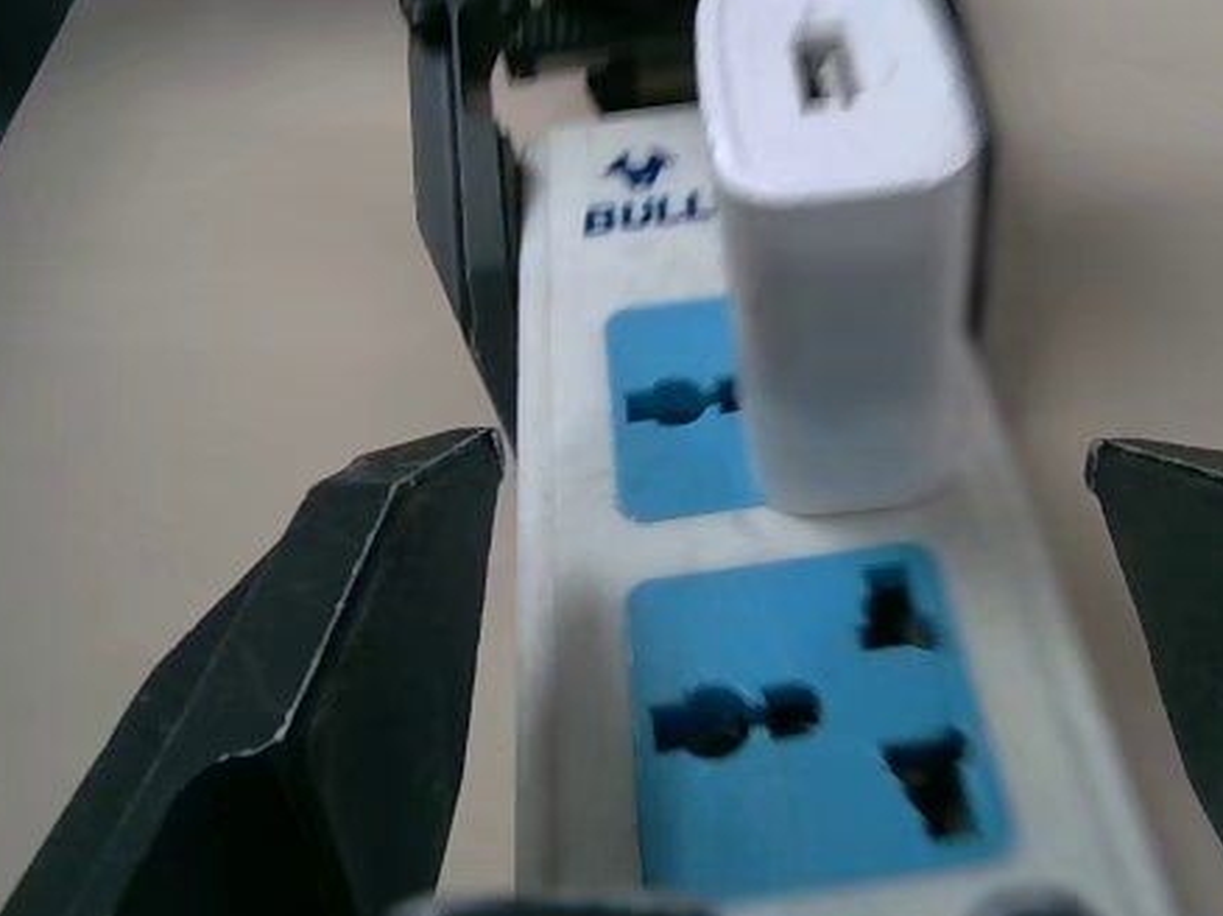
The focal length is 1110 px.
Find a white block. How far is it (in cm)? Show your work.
Pixel: (839, 216)
Edges: (728, 248), (976, 211)
Size in pixels = sqrt((976 - 728)**2 + (248 - 211)**2) = 251 px
Real size ~ 2.2 cm
Distance from the camera = focal length * real size / size in pixels = 1110 * 2.2 / 251 = 9.7 cm
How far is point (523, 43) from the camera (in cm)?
17.8
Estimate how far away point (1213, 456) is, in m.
0.092
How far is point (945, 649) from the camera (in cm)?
10.8
